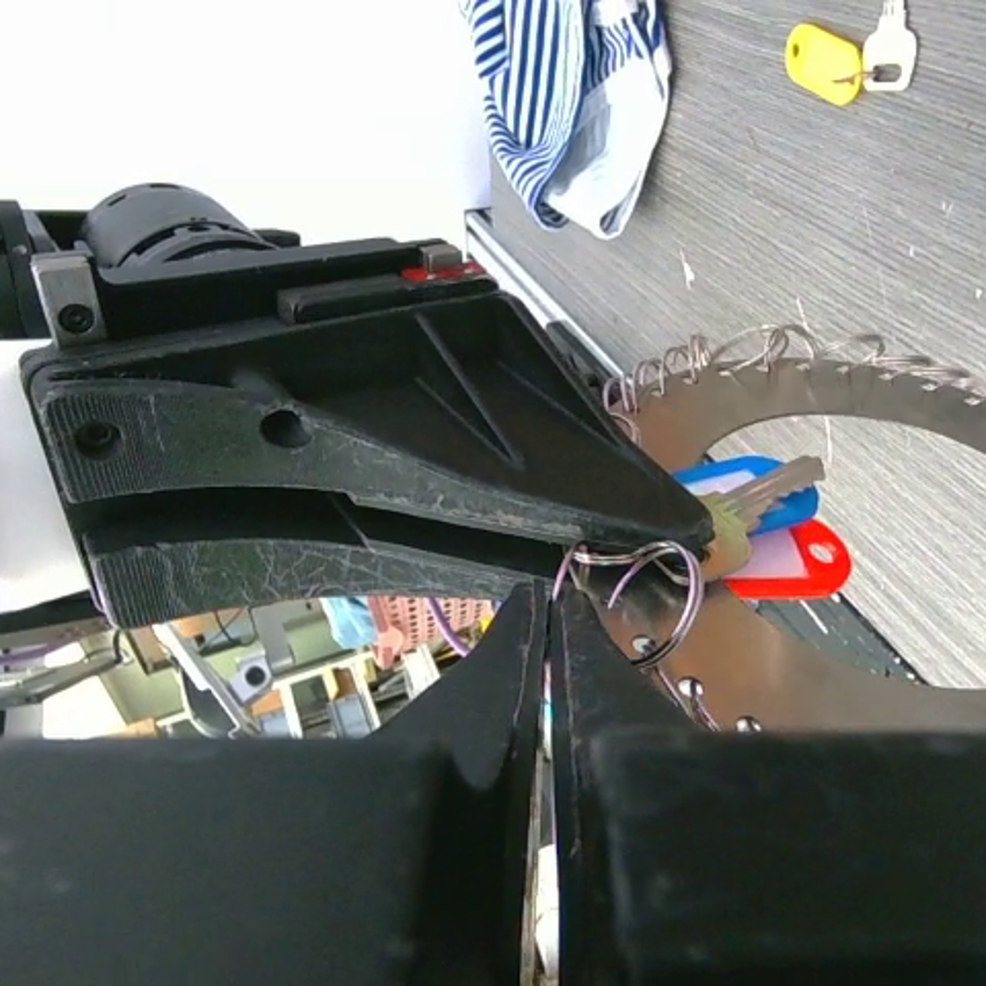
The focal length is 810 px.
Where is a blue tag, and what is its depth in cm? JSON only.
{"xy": [707, 481], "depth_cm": 17.3}
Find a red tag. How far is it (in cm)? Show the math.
Position in the image: (800, 563)
Endpoints: (776, 530), (795, 599)
Span in the image = sqrt((795 - 776)^2 + (599 - 530)^2) = 72 px
Physical span ≈ 1.5 cm
Distance from the camera = focal length * physical span / span in the image = 810 * 1.5 / 72 = 16.9 cm
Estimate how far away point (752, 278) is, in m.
0.41
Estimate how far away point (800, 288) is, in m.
0.38
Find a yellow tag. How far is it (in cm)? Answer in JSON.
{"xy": [822, 60], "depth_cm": 32.3}
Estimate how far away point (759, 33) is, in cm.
35.7
